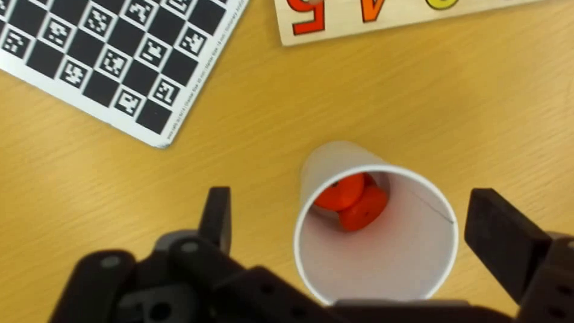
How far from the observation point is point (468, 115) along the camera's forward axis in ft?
1.094

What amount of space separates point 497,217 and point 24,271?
1.153 ft

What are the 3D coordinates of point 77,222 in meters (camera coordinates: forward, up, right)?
(0.339, -0.047, -0.163)

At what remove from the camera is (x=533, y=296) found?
93mm

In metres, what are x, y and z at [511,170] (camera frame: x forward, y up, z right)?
(0.349, -0.006, 0.173)

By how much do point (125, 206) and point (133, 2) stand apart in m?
0.152

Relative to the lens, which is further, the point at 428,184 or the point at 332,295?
the point at 332,295

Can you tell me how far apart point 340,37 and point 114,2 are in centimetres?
15.5

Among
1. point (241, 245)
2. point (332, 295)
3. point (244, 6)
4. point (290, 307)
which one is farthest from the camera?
point (241, 245)

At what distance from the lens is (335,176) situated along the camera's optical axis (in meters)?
0.225

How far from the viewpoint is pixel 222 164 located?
0.332 meters

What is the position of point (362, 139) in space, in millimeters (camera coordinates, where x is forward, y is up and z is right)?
(334, 17, 57)

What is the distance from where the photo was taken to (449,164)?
1.132 ft

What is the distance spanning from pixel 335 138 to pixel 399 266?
0.335ft

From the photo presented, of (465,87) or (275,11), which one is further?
(465,87)

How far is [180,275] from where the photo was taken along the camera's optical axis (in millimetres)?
109

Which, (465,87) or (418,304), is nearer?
(418,304)

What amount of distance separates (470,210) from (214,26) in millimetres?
206

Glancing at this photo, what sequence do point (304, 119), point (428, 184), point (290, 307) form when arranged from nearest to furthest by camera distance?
point (290, 307) < point (428, 184) < point (304, 119)

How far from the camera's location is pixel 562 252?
11.6 cm

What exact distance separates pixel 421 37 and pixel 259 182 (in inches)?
6.22

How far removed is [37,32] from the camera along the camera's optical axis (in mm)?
282

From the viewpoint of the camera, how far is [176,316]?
0.379 feet
